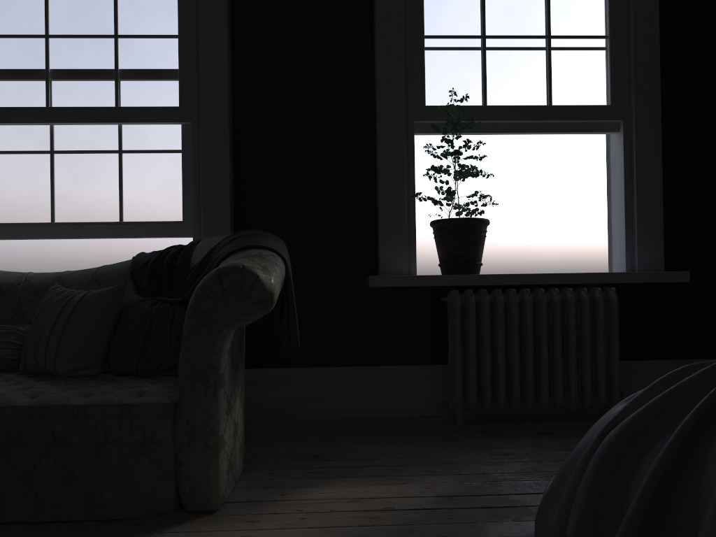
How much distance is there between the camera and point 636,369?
4.10 metres

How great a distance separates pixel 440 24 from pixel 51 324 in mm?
2926

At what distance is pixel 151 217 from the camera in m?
3.97

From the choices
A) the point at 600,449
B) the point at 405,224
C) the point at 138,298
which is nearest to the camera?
the point at 600,449

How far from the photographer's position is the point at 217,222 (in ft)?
12.7

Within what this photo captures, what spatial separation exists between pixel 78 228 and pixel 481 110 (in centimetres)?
267

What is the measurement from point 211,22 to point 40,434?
106 inches

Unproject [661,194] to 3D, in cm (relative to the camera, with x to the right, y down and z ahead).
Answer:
(196, -56, 400)

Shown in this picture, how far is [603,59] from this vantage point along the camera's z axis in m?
4.05

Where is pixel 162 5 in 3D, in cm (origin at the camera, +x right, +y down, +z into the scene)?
(-124, -175, 393)

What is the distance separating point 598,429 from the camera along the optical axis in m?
1.72

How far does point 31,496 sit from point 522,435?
2.45 meters

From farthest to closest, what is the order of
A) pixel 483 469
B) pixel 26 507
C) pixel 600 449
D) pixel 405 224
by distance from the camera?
pixel 405 224 → pixel 483 469 → pixel 26 507 → pixel 600 449

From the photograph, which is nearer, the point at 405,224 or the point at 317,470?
the point at 317,470

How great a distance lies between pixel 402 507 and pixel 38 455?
4.54ft

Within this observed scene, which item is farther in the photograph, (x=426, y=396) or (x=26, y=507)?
(x=426, y=396)

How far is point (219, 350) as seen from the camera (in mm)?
2353

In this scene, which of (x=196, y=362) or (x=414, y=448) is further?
(x=414, y=448)

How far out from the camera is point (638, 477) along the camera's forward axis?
1404 millimetres

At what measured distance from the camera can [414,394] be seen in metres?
4.04

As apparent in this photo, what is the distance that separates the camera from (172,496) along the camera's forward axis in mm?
2347

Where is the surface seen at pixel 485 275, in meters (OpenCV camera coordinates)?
(0.78, -0.03, 3.79)

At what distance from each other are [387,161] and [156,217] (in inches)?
59.7
